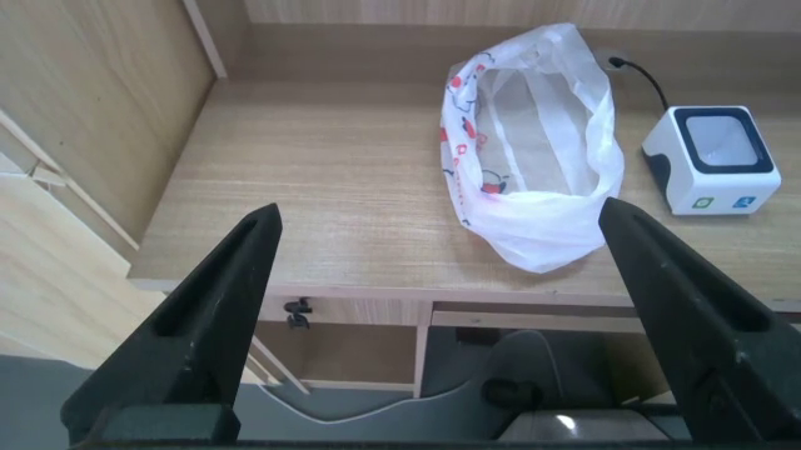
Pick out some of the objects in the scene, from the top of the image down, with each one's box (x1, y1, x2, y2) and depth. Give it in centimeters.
1. white plastic bag: [441, 24, 623, 272], 51.1 cm
2. white barcode scanner: [642, 106, 781, 215], 43.5 cm

